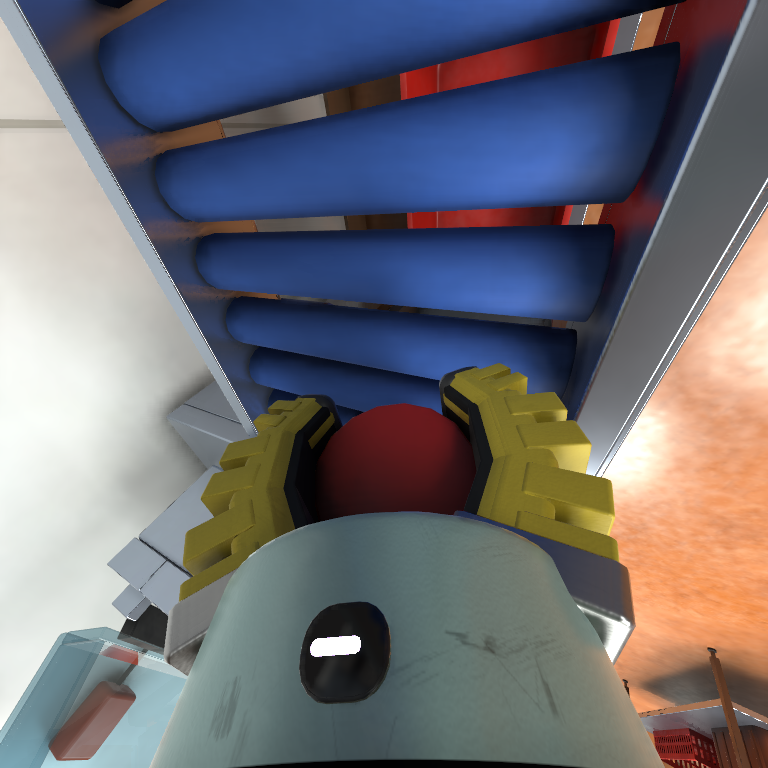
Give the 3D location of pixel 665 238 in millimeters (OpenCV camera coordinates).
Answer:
(83, -43, 86)

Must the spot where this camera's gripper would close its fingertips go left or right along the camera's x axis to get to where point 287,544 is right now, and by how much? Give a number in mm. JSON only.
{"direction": "left", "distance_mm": 18}

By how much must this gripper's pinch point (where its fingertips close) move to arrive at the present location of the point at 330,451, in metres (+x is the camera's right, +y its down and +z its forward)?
(-0.022, 0.008, -0.013)

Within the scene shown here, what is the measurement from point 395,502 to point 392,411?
0.034 meters

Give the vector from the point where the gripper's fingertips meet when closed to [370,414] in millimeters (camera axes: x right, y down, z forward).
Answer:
(-8, -5, -5)

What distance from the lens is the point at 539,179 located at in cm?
10.7

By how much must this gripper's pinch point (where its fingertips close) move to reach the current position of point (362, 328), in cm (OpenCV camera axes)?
(-1.7, -5.3, 7.5)

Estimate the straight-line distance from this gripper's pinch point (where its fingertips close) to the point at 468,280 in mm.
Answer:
78

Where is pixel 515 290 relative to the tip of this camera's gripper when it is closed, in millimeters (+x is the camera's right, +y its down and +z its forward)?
(56, -58, 14)

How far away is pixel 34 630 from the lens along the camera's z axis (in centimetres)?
45.7

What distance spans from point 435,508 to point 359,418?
0.142 feet

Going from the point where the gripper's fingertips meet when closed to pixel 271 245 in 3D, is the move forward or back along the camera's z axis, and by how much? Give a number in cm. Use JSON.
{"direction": "forward", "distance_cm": 6.7}

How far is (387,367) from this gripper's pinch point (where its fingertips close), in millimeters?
84

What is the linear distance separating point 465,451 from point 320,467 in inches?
1.95

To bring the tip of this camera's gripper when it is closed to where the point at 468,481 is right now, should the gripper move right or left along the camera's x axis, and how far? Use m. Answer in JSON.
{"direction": "right", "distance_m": 0.023}

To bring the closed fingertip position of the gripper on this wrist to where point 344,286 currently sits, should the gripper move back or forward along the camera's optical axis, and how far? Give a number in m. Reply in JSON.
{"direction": "forward", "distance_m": 0.053}

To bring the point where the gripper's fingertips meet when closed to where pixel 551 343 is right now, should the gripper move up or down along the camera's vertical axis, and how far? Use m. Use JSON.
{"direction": "up", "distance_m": 0.037}

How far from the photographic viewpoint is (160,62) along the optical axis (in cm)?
13.8

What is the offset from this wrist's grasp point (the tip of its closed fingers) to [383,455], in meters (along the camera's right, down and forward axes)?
(-0.003, 0.008, -0.018)

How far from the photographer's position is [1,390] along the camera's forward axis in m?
0.382
